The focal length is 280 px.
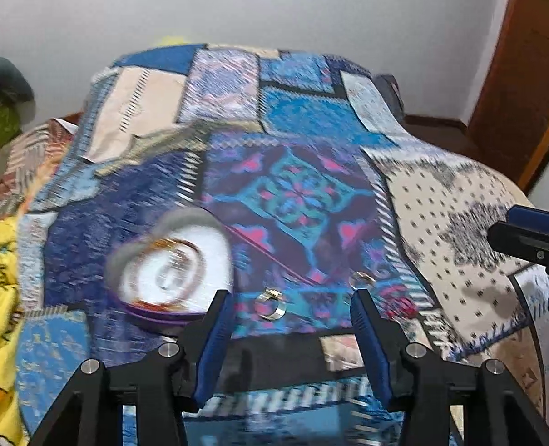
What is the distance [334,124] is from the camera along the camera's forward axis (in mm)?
547

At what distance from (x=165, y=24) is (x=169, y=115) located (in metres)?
0.955

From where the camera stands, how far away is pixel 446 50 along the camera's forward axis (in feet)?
4.394

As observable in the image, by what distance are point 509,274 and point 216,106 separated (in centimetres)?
56.6

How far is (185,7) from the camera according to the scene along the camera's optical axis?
986 mm

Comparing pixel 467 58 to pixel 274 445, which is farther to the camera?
pixel 467 58

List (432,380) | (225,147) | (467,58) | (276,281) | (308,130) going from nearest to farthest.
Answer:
(432,380) < (276,281) < (225,147) < (308,130) < (467,58)

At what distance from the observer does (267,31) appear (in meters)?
1.172

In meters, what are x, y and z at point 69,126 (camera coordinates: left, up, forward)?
(0.678, 0.313, 0.691)

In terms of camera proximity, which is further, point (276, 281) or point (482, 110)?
point (482, 110)

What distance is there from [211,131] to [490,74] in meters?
2.140

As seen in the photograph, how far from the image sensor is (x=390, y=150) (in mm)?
423

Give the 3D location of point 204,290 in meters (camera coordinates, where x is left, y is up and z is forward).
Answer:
(0.047, -0.045, 0.178)

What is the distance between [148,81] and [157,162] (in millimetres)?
379

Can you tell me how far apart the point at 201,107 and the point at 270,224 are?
1.299ft

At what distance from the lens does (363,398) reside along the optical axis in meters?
0.151

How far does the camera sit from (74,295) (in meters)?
0.213

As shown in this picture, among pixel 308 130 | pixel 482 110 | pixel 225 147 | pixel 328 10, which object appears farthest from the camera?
pixel 482 110

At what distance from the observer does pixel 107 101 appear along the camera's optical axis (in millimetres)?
459

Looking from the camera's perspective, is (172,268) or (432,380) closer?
(432,380)

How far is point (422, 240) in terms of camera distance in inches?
10.71

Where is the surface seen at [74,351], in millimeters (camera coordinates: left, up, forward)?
(197, -123, 198)

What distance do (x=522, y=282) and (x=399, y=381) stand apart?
242mm
